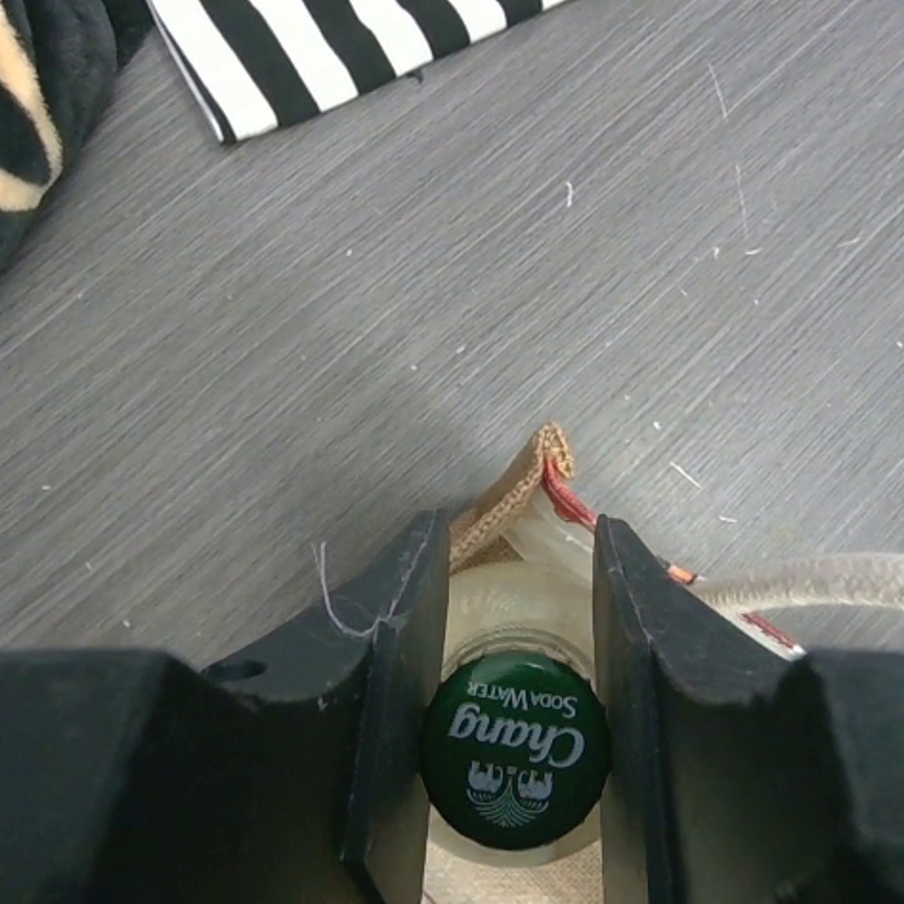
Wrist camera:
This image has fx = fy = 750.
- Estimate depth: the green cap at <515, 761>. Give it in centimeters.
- I'd say 10.1 cm.
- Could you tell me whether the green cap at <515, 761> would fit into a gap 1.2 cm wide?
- No
